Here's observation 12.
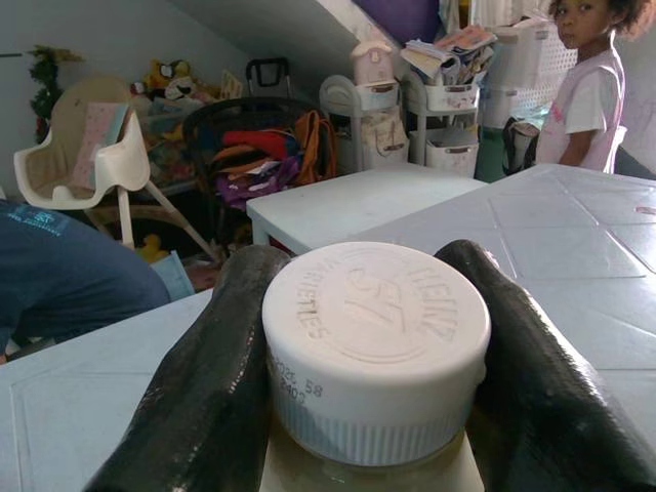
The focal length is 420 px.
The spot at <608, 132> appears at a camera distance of 101 centimetres.
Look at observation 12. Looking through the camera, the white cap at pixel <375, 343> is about 6 centimetres away.
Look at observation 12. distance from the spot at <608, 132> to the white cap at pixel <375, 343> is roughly 120 centimetres
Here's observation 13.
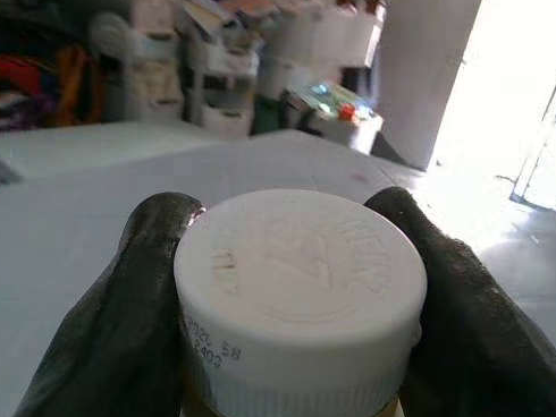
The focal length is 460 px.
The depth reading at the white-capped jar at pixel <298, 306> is 6 centimetres.
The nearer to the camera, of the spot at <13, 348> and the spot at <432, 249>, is the spot at <432, 249>.
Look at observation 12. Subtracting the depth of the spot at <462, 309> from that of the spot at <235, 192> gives 140 centimetres.
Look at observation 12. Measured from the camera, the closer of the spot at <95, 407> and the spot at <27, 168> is the spot at <95, 407>.
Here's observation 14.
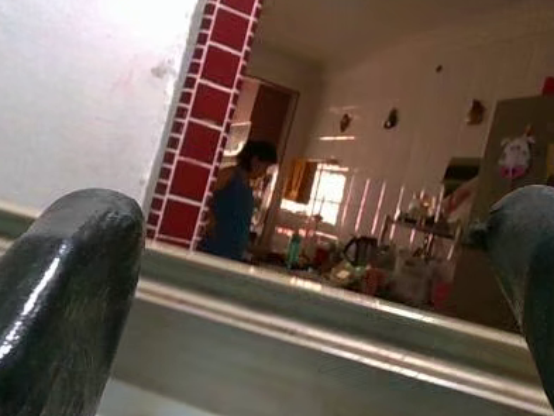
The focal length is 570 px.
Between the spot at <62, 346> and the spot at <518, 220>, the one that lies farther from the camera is the spot at <518, 220>.
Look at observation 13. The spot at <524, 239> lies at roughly 47 centimetres from the camera.
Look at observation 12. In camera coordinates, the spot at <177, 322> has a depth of 30 centimetres.
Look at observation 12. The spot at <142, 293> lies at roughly 89 centimetres from the camera.
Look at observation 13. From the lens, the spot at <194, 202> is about 8 centimetres away.
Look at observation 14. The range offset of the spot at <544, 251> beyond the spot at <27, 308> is 2 centimetres.
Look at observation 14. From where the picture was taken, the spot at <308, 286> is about 21 centimetres away.
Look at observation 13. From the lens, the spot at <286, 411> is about 6 centimetres away.
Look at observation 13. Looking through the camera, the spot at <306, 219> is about 8 centimetres away.
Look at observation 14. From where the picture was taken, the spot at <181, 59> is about 82 centimetres away.
